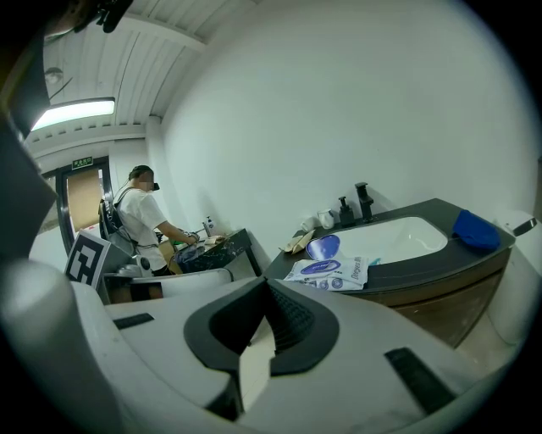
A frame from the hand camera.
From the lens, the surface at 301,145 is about 62.5 cm away.
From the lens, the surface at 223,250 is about 79.1 cm away.
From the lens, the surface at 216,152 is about 92.4 cm away.
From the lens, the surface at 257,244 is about 99.2 cm away.
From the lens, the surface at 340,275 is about 25.6 cm away.
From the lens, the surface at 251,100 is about 66.5 cm away.
